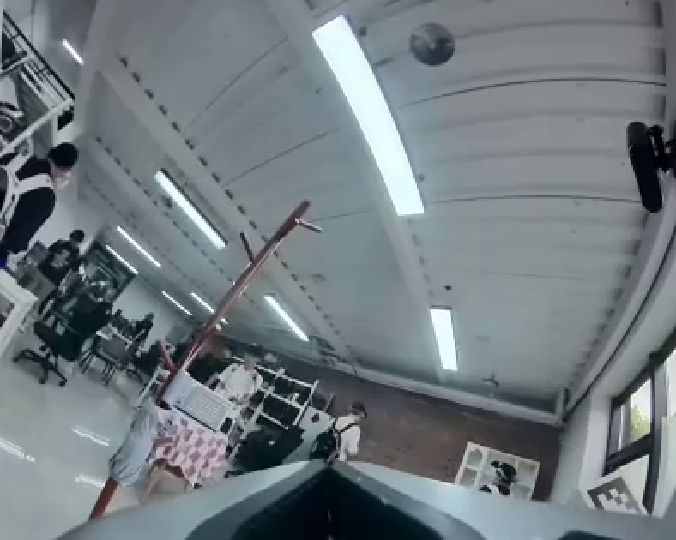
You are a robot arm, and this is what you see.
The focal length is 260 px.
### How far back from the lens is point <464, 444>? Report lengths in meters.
~3.02 m.

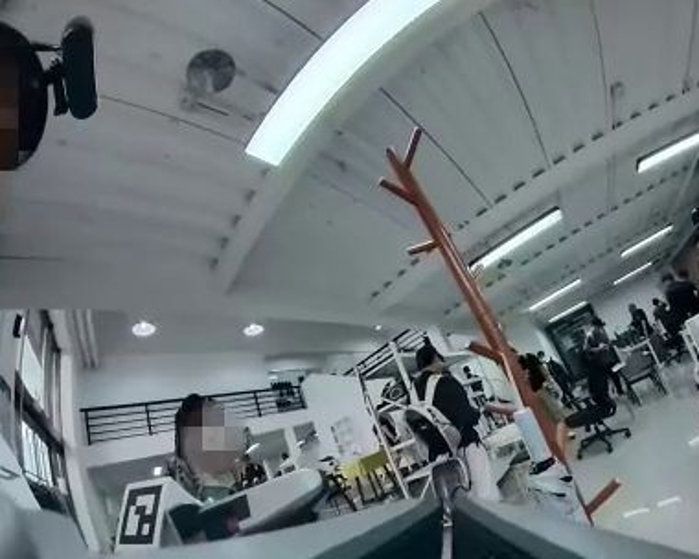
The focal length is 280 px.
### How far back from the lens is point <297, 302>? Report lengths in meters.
~3.16 m.

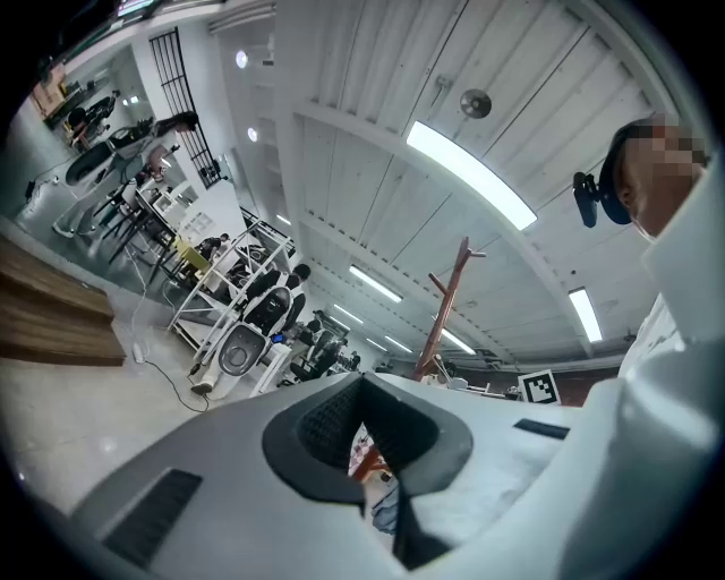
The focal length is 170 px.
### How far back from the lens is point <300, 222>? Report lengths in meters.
~3.32 m.

